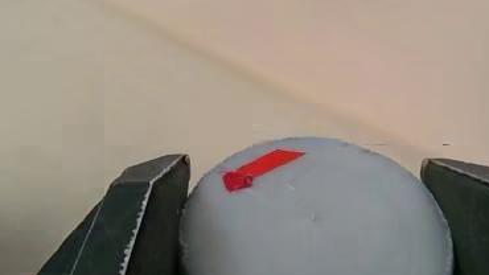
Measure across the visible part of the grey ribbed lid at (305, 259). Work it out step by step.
True size ≈ 4.3 cm
Endpoints: (180, 259), (452, 259)
Apparent size = 452 - 180 = 272 px
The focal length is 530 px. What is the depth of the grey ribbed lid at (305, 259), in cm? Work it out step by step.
Distance from the camera = focal length × true size / apparent size = 530 × 4.3 / 272 = 8.4 cm
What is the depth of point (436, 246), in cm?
8.4
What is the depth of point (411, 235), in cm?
8.5
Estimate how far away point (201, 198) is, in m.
0.093
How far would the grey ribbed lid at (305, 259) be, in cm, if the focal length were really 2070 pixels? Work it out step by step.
Distance from the camera = focal length × true size / apparent size = 2070 × 4.3 / 272 = 32.7 cm
